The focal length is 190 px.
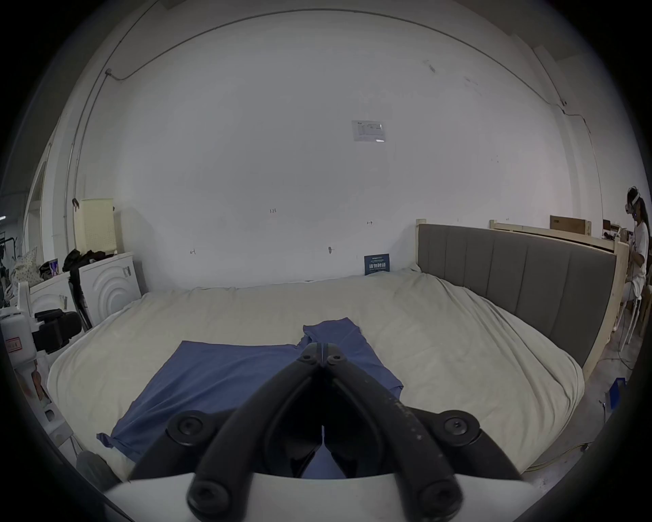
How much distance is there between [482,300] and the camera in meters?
0.553

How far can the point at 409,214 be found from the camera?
47.81 inches

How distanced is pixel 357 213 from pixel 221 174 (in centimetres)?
94.1

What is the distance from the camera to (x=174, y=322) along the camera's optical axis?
66.3cm

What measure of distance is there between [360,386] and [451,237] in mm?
951

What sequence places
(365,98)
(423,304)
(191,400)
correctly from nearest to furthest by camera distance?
1. (191,400)
2. (423,304)
3. (365,98)

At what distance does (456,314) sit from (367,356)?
372mm

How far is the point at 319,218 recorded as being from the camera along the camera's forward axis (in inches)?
46.63

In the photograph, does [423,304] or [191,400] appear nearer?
[191,400]

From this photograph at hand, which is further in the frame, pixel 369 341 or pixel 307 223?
pixel 307 223

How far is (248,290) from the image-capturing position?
1.080m

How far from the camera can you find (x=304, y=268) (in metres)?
1.240

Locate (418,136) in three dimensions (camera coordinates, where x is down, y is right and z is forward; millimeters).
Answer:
(-906, 664, 1102)

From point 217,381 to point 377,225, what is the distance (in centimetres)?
116.8

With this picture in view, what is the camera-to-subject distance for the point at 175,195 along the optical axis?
42.09 inches

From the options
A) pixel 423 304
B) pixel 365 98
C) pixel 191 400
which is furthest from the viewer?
pixel 365 98

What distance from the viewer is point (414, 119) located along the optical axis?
3.517 ft

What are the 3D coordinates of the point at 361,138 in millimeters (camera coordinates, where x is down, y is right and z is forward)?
(-810, 229, 1095)

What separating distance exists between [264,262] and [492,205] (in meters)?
1.923

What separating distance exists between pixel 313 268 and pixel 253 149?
2.900 ft

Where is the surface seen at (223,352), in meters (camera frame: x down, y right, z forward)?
(0.278, -0.316, 0.494)

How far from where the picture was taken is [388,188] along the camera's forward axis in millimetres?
1172

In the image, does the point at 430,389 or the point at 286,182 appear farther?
the point at 286,182
